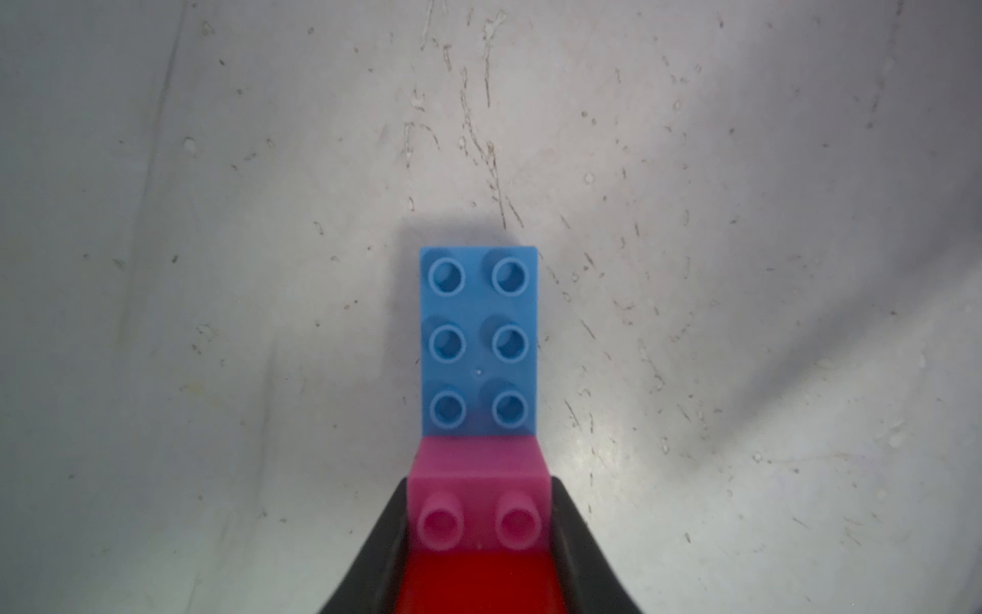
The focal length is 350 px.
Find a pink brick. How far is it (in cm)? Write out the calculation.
Pixel: (478, 495)
Endpoints: (407, 494), (550, 494)
Span in the image = 550 - 407 = 143 px
Actual span: about 3.2 cm
Distance from the camera = focal length * actual span / span in the image = 350 * 3.2 / 143 = 7.8 cm
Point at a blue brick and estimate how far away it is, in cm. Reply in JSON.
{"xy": [478, 284], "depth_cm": 8.9}
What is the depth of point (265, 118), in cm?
10.4
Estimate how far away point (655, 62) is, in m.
0.104
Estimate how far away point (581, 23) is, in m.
0.103
